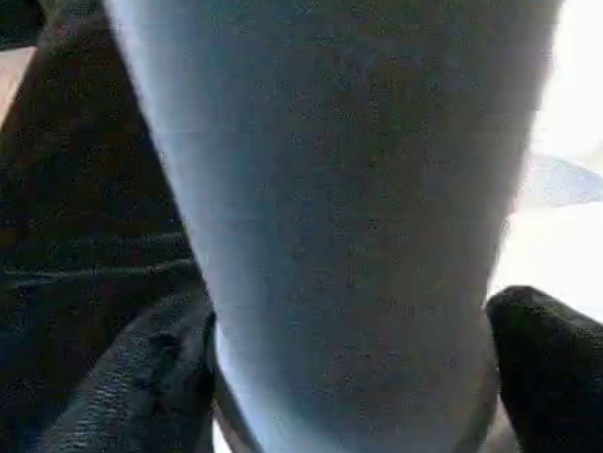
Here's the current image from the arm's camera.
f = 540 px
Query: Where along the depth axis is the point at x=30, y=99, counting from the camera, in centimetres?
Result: 25
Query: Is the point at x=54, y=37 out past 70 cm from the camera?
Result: Nope
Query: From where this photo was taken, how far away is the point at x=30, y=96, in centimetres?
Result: 26
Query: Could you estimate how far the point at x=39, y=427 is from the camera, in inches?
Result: 6
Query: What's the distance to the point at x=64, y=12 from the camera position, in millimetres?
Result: 303
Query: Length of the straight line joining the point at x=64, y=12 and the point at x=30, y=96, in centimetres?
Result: 7
